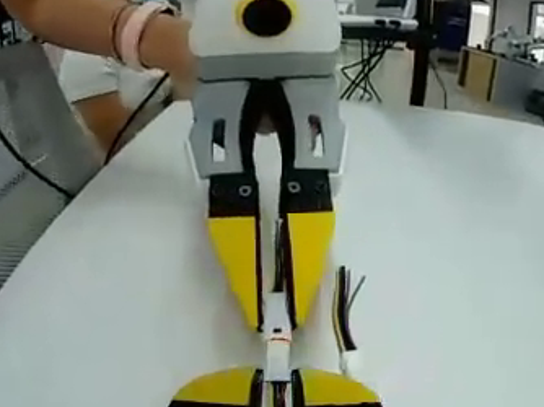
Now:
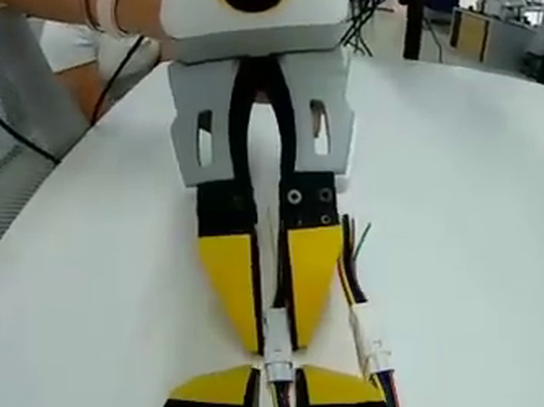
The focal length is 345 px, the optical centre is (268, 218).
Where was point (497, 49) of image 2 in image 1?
[504, 87]
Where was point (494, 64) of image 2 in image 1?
[501, 103]
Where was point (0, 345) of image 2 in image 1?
[19, 352]
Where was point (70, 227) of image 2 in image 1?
[90, 249]
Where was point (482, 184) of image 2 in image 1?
[478, 223]
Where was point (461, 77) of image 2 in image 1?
[464, 121]
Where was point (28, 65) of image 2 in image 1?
[53, 92]
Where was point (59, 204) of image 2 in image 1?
[79, 227]
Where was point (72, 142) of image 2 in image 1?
[91, 169]
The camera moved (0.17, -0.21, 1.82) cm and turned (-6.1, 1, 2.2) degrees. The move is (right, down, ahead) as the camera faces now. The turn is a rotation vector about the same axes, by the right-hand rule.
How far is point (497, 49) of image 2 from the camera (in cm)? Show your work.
Same point in image 1: (504, 87)
Lens distortion: too large to triangulate
Estimated depth ≈ 342.7 cm
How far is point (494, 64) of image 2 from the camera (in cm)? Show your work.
Same point in image 1: (501, 103)
Lens distortion: too large to triangulate
Estimated depth ≈ 355.9 cm
